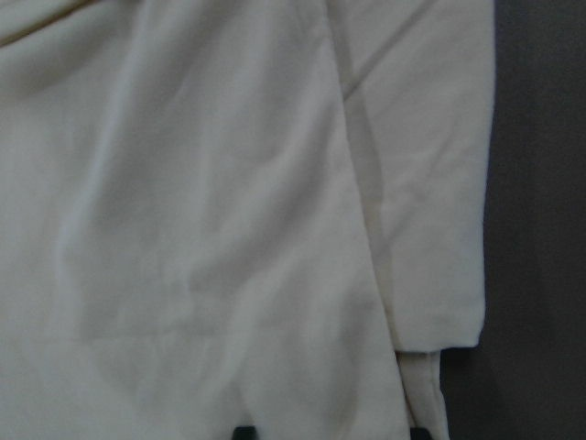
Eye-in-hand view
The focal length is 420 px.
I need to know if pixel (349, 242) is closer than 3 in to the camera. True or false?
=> false
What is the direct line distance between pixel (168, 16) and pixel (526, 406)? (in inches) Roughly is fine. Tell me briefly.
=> Looks like 7 in.
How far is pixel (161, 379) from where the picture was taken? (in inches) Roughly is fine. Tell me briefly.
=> Roughly 7 in from the viewpoint.
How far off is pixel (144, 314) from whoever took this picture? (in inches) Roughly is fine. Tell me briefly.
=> Looks like 7 in.
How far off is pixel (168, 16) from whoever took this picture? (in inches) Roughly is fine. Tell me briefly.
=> Looks like 6 in.
